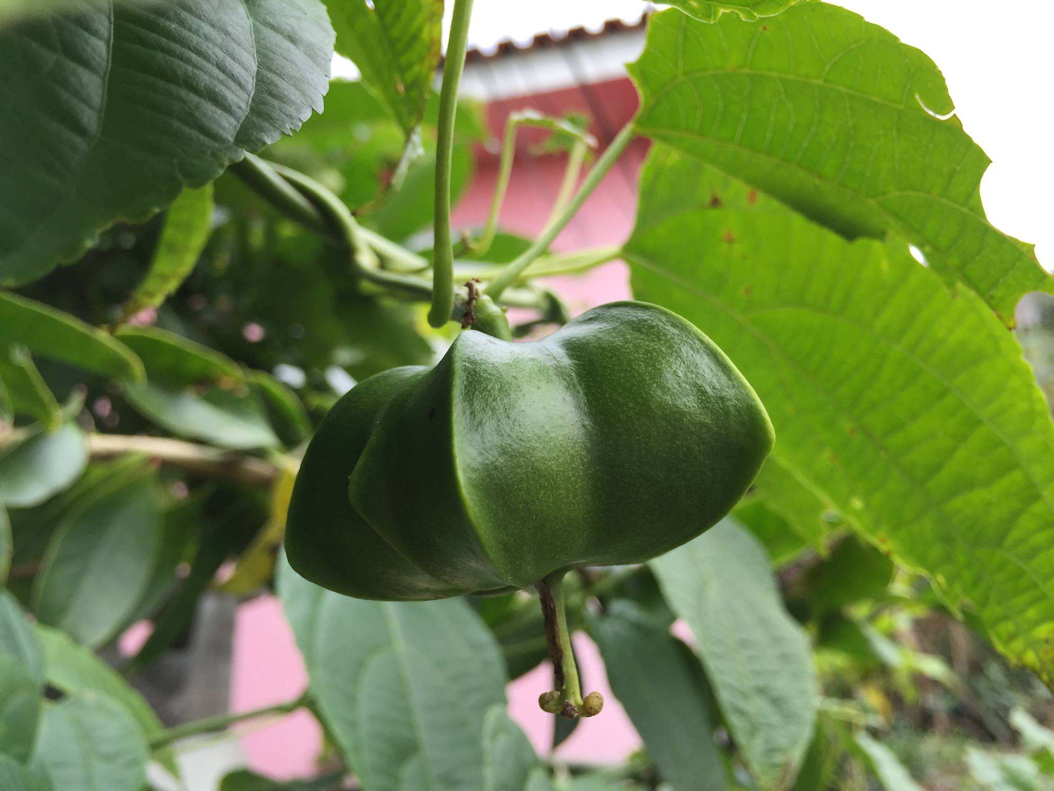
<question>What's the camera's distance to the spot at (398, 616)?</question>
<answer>I'd say 206 millimeters.</answer>
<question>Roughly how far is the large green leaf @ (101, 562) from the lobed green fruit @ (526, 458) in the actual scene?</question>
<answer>I get 162 millimeters.</answer>
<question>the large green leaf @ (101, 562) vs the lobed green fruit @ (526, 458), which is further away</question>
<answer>The large green leaf sits farther back.</answer>
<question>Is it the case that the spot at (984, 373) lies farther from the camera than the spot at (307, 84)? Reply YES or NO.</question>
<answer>YES</answer>
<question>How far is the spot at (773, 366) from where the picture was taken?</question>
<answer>Depth: 173 millimeters.</answer>
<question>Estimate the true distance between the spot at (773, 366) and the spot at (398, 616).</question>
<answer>Best guess: 81 millimeters.</answer>
